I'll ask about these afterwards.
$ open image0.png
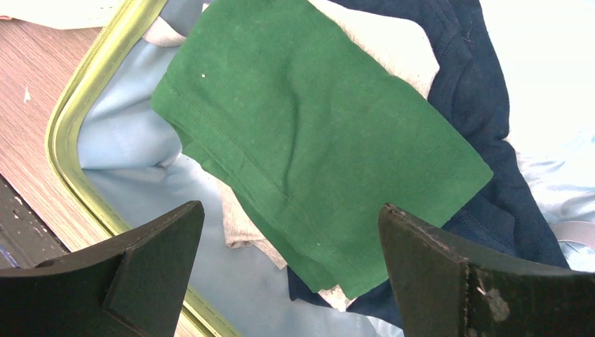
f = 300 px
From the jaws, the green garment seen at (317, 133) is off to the right as seen in the photo.
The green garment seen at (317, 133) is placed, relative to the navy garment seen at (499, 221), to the left in this shot.
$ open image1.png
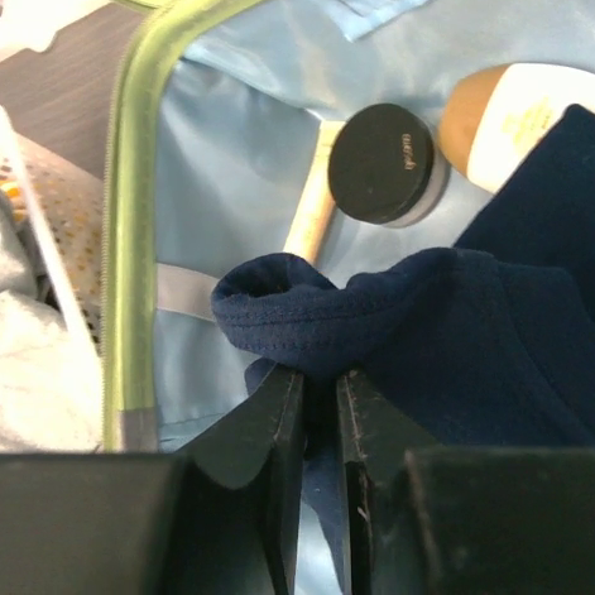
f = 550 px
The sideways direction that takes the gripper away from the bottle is left.
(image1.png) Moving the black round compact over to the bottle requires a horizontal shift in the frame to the right.
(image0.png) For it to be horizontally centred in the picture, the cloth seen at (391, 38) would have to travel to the left.
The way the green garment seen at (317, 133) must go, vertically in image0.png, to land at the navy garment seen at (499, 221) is down.
